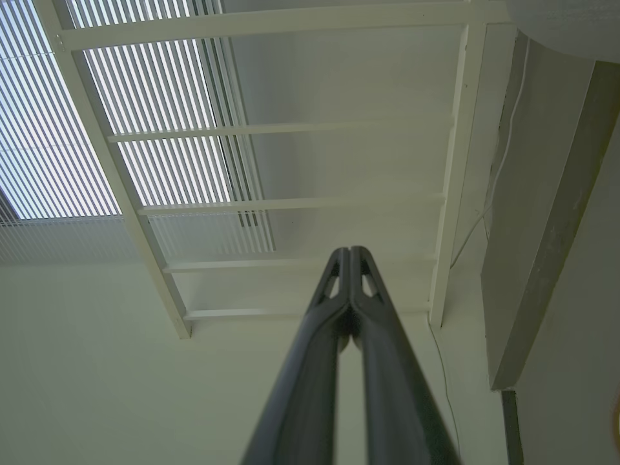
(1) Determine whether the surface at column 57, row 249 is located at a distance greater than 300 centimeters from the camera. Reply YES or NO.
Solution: NO
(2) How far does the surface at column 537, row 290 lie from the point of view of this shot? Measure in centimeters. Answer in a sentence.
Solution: The surface at column 537, row 290 appears at a camera distance of 71.0 centimeters.
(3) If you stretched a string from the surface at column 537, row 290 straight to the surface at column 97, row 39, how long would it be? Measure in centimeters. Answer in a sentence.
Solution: The distance of the surface at column 537, row 290 from the surface at column 97, row 39 is about 113.1 centimeters.
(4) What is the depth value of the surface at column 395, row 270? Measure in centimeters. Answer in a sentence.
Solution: Looking through the camera, the surface at column 395, row 270 is about 104.0 centimeters away.
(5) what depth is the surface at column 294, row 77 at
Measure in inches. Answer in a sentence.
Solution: The surface at column 294, row 77 is at a depth of 31.0 inches.
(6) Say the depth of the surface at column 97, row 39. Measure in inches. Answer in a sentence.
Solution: In camera coordinates, the surface at column 97, row 39 has a depth of 26.4 inches.
